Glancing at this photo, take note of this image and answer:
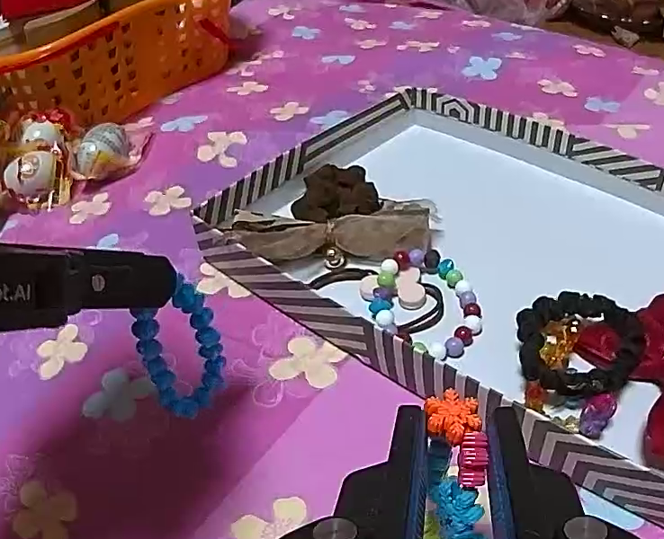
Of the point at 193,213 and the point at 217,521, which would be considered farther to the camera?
the point at 193,213

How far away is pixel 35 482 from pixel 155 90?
1.493 ft

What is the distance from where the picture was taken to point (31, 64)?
428 millimetres

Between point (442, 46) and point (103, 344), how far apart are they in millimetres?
525

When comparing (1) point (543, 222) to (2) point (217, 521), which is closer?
(2) point (217, 521)

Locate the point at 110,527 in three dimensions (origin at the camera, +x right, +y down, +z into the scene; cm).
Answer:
(-10.6, 11.4, 21.9)

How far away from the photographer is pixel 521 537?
0.072m

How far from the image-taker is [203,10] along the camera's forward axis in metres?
0.553

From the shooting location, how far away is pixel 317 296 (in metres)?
0.266

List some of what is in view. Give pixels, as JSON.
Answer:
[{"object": "flower bracelet", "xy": [453, 500]}, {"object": "blue bracelet", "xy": [179, 348]}]

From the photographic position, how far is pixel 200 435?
25.4 centimetres

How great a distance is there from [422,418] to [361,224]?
217mm

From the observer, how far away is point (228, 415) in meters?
0.262

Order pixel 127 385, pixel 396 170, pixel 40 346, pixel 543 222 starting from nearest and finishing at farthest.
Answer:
pixel 127 385
pixel 40 346
pixel 543 222
pixel 396 170

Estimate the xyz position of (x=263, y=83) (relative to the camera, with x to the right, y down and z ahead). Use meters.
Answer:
(-0.080, -0.200, 0.580)

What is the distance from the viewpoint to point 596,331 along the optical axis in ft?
0.839

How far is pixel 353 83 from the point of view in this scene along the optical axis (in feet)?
1.815

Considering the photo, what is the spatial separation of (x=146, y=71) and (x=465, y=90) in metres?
0.338
